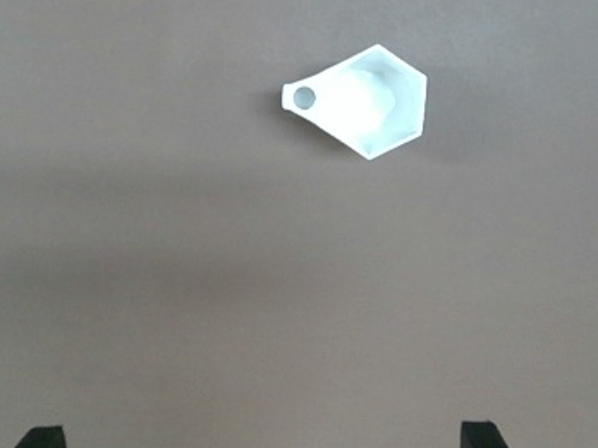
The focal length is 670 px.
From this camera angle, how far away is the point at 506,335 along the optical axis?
0.647 metres

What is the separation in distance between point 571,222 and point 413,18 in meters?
0.242

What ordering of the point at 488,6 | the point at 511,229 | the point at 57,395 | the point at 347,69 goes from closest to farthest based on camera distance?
1. the point at 347,69
2. the point at 488,6
3. the point at 511,229
4. the point at 57,395

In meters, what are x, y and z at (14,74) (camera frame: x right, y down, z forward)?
(-0.261, -0.138, 0.607)

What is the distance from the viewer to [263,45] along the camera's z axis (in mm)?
595

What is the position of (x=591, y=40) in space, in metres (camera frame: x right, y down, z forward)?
(0.264, -0.166, 0.586)

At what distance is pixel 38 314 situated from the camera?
65.4 cm

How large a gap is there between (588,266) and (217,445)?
0.404 meters

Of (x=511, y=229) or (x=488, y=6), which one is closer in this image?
(x=488, y=6)

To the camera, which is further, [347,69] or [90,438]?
[90,438]

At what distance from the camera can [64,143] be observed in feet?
2.030

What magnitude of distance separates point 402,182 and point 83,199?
301mm

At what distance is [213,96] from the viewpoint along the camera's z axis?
1.989ft

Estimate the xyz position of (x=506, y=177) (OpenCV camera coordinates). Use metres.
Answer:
(0.193, -0.043, 0.615)

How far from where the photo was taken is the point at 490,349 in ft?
2.133

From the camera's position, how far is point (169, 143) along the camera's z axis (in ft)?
2.023

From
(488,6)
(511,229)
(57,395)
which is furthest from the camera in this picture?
(57,395)

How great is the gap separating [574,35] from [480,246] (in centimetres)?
21.0

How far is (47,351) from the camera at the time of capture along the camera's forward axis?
2.170ft

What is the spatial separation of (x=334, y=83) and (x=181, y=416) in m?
0.369

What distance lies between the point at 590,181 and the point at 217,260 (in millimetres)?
358

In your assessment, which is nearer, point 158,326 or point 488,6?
point 488,6

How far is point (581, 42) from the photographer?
587 mm
